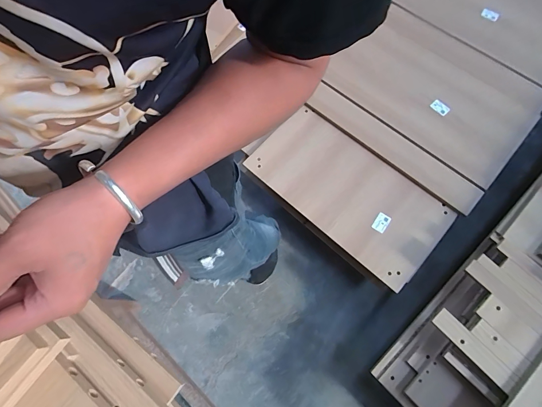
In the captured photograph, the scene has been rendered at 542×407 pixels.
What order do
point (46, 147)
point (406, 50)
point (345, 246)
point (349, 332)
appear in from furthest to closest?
1. point (406, 50)
2. point (349, 332)
3. point (345, 246)
4. point (46, 147)

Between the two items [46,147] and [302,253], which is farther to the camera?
[302,253]

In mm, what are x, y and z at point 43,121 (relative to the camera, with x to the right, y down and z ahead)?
(-174, -63, 246)

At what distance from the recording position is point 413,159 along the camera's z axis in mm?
1063

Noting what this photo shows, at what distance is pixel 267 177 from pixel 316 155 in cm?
18.7

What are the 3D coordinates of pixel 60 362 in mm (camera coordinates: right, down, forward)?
(-216, 163, 331)

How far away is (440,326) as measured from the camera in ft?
2.768

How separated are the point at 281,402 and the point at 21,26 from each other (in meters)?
1.161

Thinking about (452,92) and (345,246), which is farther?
(452,92)

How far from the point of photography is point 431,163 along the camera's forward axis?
1.052m

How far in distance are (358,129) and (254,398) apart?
959 mm

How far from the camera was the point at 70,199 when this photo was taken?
0.222 metres

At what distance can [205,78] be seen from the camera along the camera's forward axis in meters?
0.303

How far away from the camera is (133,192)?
0.819 ft

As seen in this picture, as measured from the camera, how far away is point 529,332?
820mm

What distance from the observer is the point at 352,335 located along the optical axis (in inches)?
43.47

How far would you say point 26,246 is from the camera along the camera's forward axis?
0.202 metres

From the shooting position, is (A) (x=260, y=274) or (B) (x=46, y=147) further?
(A) (x=260, y=274)

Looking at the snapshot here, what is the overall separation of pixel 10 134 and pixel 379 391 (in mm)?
1144

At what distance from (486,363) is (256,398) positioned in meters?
0.679

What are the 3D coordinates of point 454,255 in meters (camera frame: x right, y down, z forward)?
(0.616, 0.176, 1.080)

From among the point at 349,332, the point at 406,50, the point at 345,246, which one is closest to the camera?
the point at 345,246

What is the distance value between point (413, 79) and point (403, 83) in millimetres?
38
